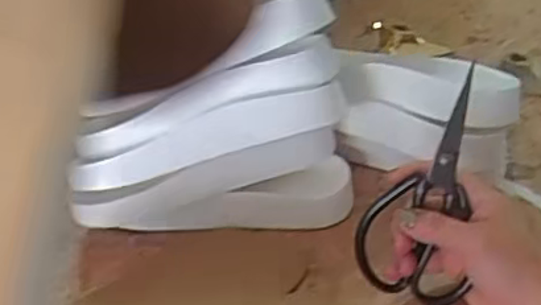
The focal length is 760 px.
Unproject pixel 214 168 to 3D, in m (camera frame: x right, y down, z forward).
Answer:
(-0.045, 0.013, 0.605)

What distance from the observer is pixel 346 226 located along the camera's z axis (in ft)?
2.08

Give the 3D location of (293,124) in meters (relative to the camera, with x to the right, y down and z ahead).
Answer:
(0.018, -0.022, 0.596)

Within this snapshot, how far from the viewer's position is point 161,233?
2.154 feet

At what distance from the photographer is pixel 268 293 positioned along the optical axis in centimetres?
58.7

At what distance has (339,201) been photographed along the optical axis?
63.7 centimetres

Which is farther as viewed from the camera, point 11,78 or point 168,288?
point 168,288

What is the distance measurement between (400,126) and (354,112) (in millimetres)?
43

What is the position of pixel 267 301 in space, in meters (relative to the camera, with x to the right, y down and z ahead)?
(-0.003, 0.114, 0.581)

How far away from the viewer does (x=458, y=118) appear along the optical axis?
0.52m

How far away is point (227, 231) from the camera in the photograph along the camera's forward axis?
25.60 inches

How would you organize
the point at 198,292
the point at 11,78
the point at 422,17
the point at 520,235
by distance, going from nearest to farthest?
the point at 11,78, the point at 520,235, the point at 198,292, the point at 422,17

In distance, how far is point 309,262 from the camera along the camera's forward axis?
60.8cm

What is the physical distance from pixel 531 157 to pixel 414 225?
0.22m

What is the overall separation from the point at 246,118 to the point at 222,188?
0.07 metres

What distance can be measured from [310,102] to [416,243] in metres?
0.14

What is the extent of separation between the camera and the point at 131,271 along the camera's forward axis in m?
0.63

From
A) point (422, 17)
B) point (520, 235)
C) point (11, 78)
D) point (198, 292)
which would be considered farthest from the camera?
point (422, 17)

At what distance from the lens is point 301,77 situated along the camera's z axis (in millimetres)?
602

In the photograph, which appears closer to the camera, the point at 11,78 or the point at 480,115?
the point at 11,78

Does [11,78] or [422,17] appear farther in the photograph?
[422,17]

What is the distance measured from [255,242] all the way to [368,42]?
37.5cm

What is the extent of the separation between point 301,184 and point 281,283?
95 millimetres
